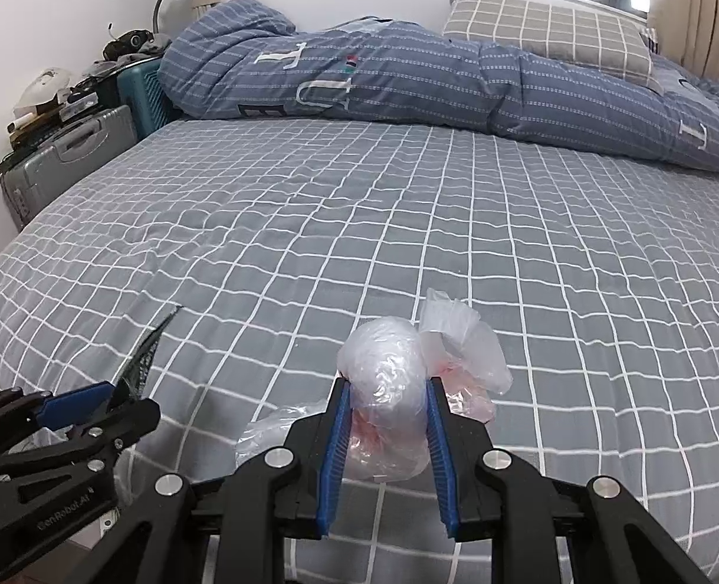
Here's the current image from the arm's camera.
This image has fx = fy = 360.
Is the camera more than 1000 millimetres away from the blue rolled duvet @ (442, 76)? no
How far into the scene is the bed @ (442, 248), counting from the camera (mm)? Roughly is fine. 385 millimetres
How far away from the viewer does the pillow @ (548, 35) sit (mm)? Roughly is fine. 702 millimetres
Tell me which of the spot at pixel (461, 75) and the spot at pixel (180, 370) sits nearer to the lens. the spot at pixel (180, 370)
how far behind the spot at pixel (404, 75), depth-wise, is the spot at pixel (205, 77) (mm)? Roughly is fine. 171 millimetres
